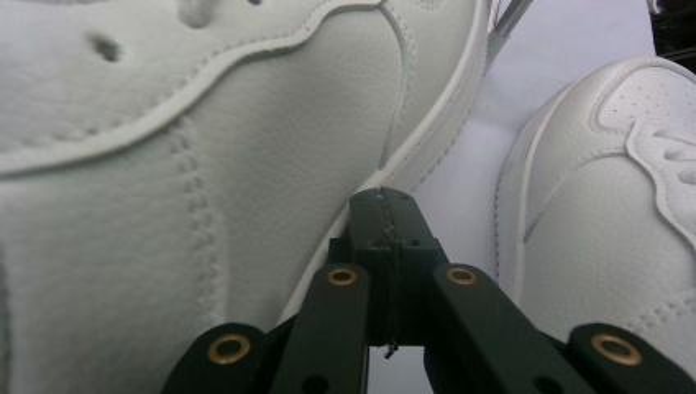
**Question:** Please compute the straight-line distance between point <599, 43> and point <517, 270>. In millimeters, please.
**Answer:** approx 220 mm

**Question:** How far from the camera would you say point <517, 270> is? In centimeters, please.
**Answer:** Close to 15.5 cm.

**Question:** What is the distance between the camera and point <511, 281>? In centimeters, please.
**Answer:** It's about 15.6 cm away.

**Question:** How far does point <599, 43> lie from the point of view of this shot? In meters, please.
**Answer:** I'd say 0.268 m.

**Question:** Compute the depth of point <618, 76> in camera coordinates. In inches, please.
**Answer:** 6.6 in or so.

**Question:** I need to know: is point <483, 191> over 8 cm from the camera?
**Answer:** Yes.

